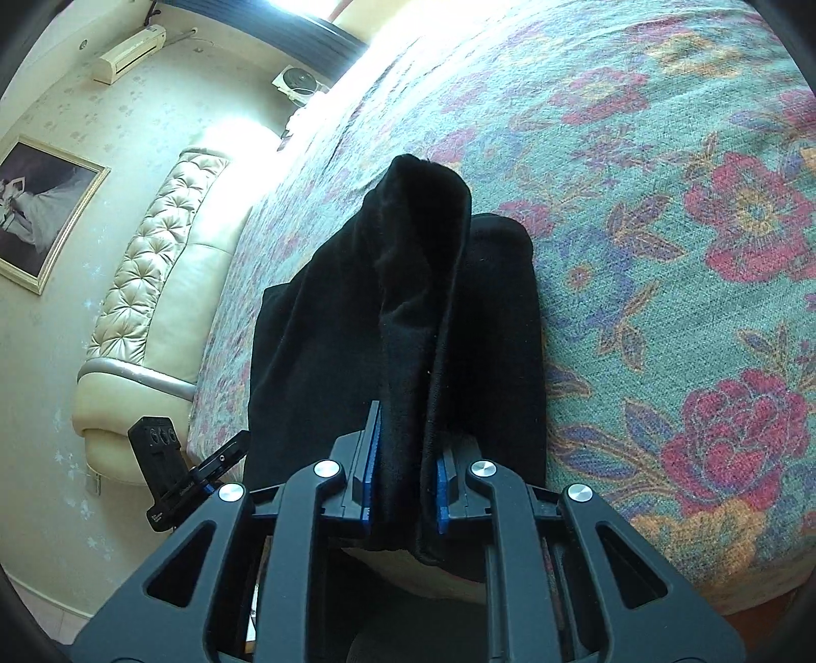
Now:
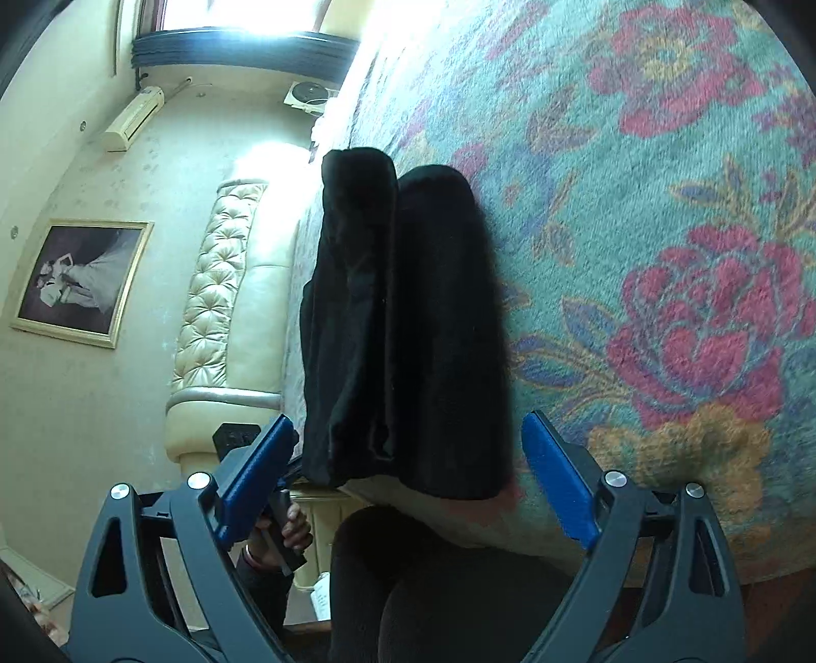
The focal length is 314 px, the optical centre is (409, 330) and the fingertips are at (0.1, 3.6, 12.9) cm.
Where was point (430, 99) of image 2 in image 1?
[474, 132]
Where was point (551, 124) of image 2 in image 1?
[638, 224]
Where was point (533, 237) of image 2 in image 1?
[602, 331]
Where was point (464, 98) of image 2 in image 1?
[527, 149]
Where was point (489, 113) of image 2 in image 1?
[561, 180]
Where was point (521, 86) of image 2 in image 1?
[608, 170]
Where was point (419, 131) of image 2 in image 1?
[453, 161]
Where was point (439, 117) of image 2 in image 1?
[487, 156]
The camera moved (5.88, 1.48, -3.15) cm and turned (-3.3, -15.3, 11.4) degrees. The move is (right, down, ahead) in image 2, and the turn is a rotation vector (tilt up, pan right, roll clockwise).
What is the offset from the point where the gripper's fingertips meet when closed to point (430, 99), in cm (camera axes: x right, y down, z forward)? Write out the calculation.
Match in image 1: (474, 132)
Lens distortion: noticeable, but triangulation still works here
With the camera's turn undone = (474, 132) rotated by (3.3, 15.3, -11.4) degrees = (524, 69)
Shift in x = 524 - 430 = 94 px
Pixels from centre = 524 - 409 = 115 px
Depth = (focal length * move right - pixels from centre * move ahead) / shift = (314 * 5.88 - 115 * (-3.15)) / 94 = (1846.32 - (-362.25)) / 94 = 2208.57 / 94 = 23.5 cm
Right of the camera ~ 2.0 cm
Down from the camera ~ -21.5 cm
Offset = (right, down, depth) - fingertips = (2.0, -21.5, 23.5) - (0.1, 3.6, 12.9) = (1.9, -25.1, 10.6) cm
Between the fingers? no
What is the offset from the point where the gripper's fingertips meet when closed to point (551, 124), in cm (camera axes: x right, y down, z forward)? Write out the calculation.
Match in image 1: (638, 224)
Lens distortion: too large to triangulate
Depth by eye ~ 11.1 cm
Right of the camera ~ 6.5 cm
Down from the camera ~ -9.5 cm
Offset = (right, down, depth) - fingertips = (6.5, -9.5, 11.1) - (0.1, 3.6, 12.9) = (6.4, -13.1, -1.8) cm
Between the fingers? no
